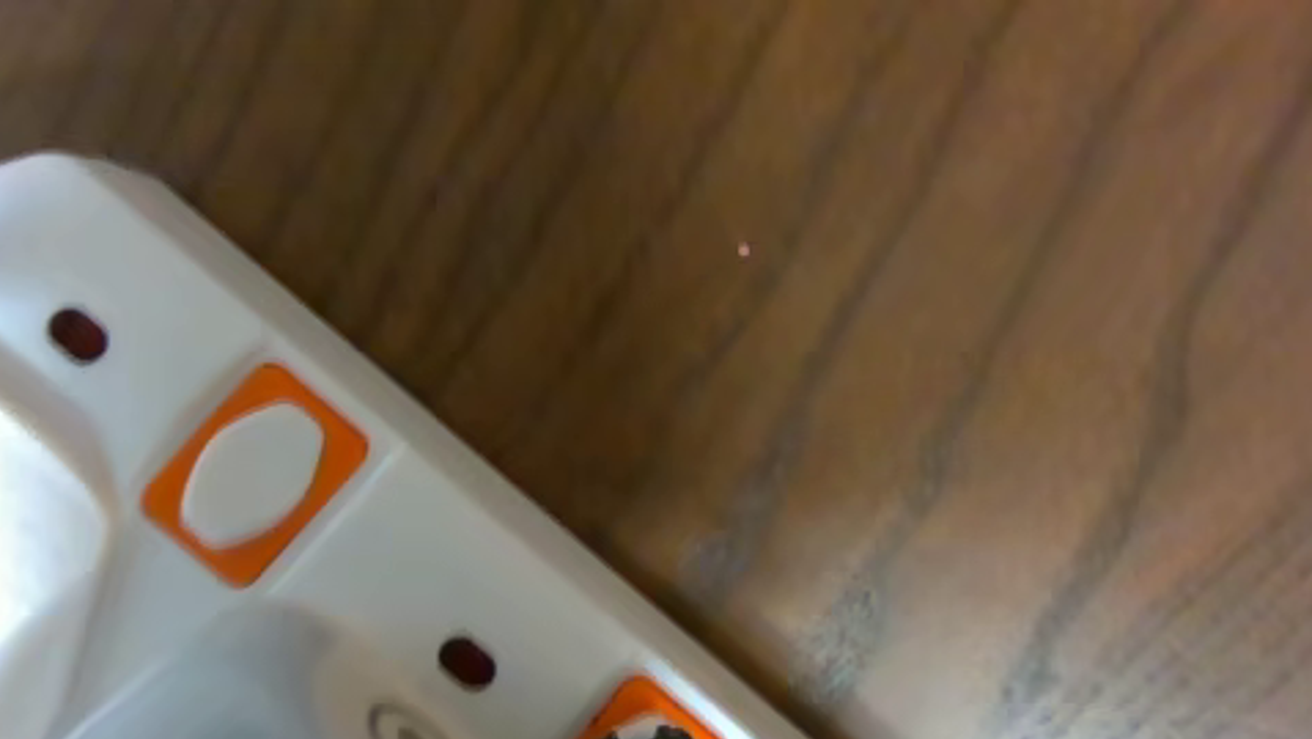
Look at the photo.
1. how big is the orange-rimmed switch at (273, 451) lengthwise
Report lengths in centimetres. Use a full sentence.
The longest visible dimension of the orange-rimmed switch at (273, 451) is 2 centimetres.
